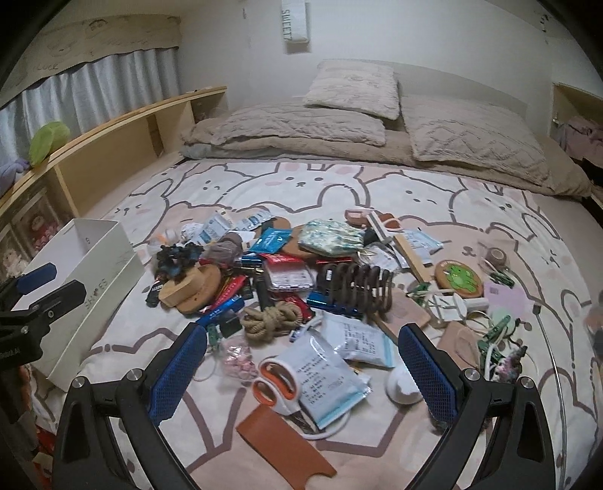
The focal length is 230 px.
Input: The scissors seen at <277, 385> and the point at <125, 236>: which of them is farther from the lens?
Output: point at <125, 236>
Input: Does the point at <166, 83> appear closer to the camera than the point at <270, 417> in this picture? (Y/N)
Output: N
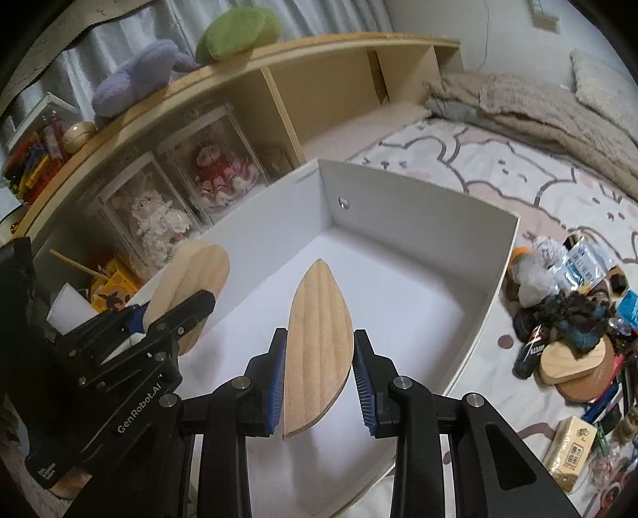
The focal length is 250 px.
Input: The thin wooden board seen at <319, 351> and the small metal fastener seen at <344, 202>: which of them is farther from the lens?
Output: small metal fastener
Input: Does the patterned bedsheet seen at <499, 159> appear closer to the camera than the white box seen at <431, 199> in this picture? (Y/N)
Output: N
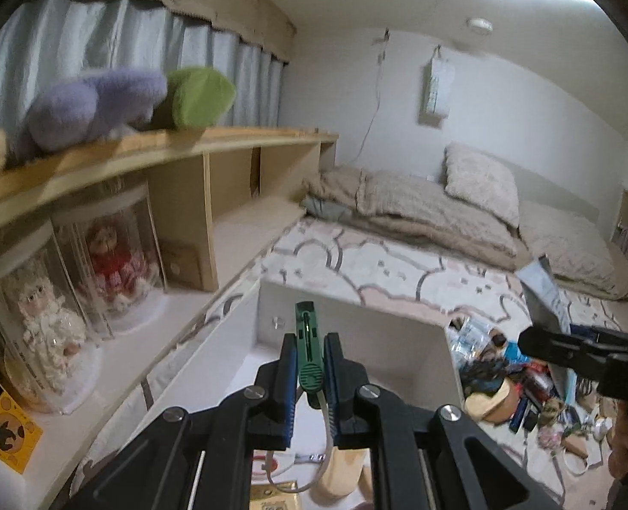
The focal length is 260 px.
Input: The box seen at <380, 336> and the point at <170, 279>: which of them is farther from the lens?
Output: point at <170, 279>
Input: Does the point at <209, 103> appear closer to the camera than the point at <276, 390> in this picture? (Y/N)
Output: N
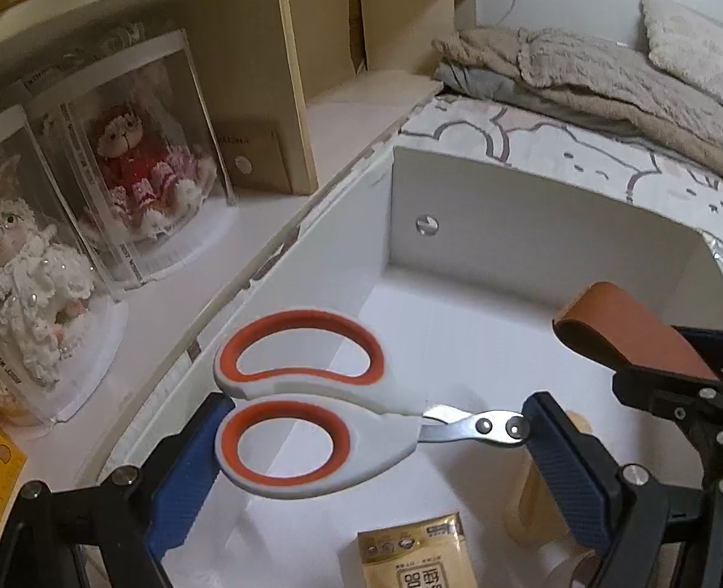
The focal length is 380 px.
Input: The gold packet seen at <423, 584> and the point at <231, 394>: which of them is farther from the lens?
Output: gold packet seen at <423, 584>
Input: Does the point at <297, 539> appear closer to the camera than the wooden shelf seen at <282, 58> in this picture? (Y/N)
Output: Y
